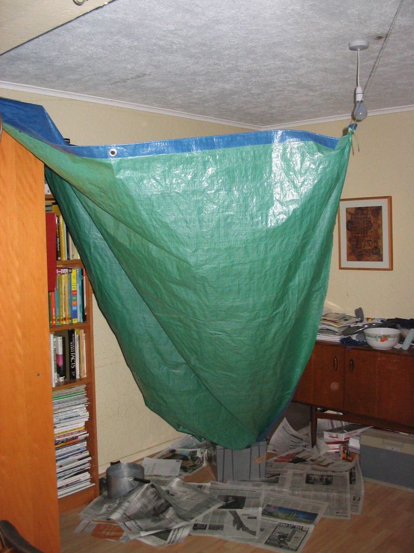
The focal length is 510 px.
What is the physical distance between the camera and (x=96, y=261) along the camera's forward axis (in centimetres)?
238

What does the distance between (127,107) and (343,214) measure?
1.67 m

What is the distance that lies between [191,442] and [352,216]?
1.91 meters

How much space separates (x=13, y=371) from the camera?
1.95 meters

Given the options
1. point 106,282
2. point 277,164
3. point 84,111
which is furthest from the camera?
point 84,111

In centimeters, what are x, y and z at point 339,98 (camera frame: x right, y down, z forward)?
(78, -105, 302)

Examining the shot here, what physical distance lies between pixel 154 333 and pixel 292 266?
0.82m

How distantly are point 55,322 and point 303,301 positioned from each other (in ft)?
4.22

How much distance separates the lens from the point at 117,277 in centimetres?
241

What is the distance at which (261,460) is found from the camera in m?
2.92

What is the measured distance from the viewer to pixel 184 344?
7.30 ft

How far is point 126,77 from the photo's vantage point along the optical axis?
251 cm

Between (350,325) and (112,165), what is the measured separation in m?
2.24

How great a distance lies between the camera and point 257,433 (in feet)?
9.04

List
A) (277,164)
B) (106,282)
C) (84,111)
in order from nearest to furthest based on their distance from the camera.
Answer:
(277,164) → (106,282) → (84,111)

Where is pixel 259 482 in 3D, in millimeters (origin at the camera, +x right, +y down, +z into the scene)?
(292, 1155, 2867)

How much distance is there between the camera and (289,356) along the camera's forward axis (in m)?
2.38

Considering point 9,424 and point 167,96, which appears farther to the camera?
point 167,96

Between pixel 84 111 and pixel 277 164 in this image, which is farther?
pixel 84 111

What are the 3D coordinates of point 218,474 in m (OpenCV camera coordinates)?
(0.07, 1.12, 2.90)

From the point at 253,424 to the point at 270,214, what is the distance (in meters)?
1.26

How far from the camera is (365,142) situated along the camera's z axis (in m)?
3.51

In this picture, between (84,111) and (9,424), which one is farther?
(84,111)
